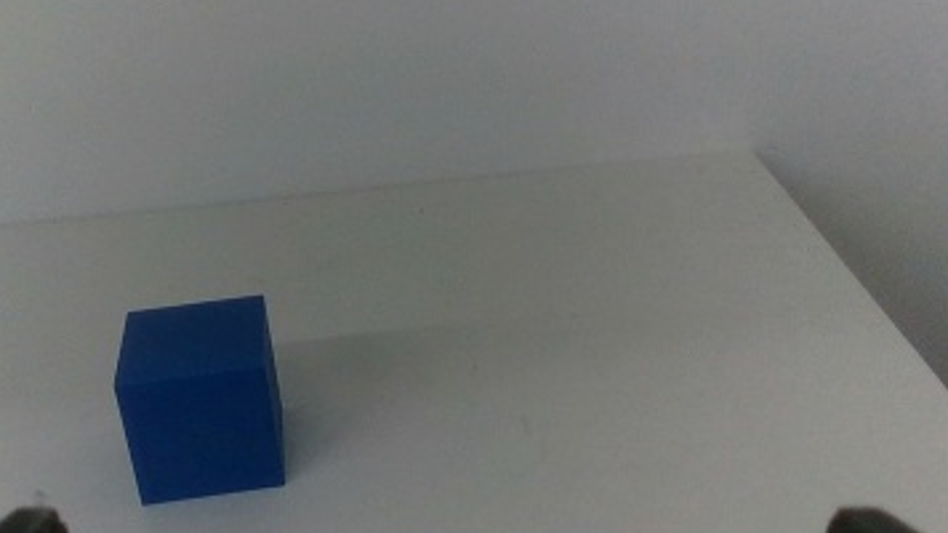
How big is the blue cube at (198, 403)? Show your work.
Actual size ≈ 6.8 cm
Opposite edges: (185, 304), (211, 494)
Apparent size = sqrt((211 - 185)^2 + (494 - 304)^2) = 192 px
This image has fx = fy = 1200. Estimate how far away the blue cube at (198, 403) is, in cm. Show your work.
Distance = focal length * actual size / apparent size = 1200 * 6.8 / 192 = 42.5 cm
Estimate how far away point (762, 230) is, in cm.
56.3
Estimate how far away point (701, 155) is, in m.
0.645
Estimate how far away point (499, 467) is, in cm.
41.9
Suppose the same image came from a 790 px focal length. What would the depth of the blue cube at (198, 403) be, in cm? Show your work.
Distance = focal length * actual size / apparent size = 790 * 6.8 / 192 = 28.0 cm
